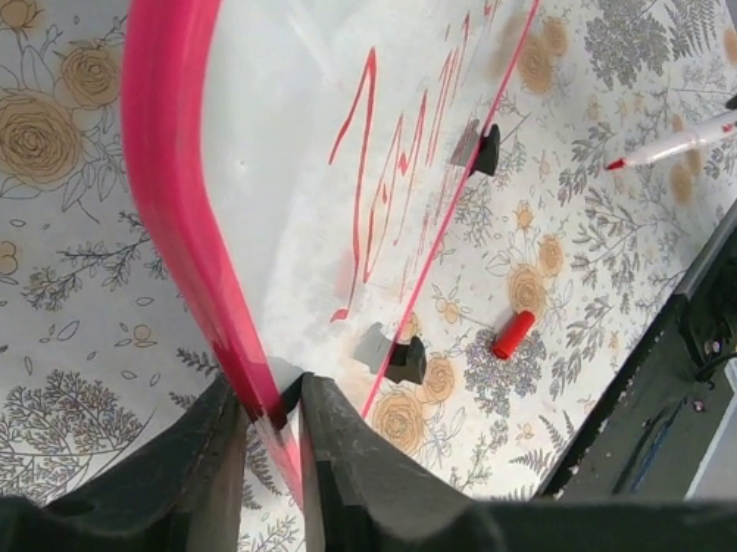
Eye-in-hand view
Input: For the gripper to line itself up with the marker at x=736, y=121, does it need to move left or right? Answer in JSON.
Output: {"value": "right"}
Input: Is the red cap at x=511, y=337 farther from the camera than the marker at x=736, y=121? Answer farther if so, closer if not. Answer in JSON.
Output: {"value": "farther"}
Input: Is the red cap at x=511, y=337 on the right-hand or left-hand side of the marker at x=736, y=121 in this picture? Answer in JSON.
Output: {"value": "left"}
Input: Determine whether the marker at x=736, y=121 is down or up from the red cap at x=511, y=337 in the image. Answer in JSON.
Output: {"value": "up"}
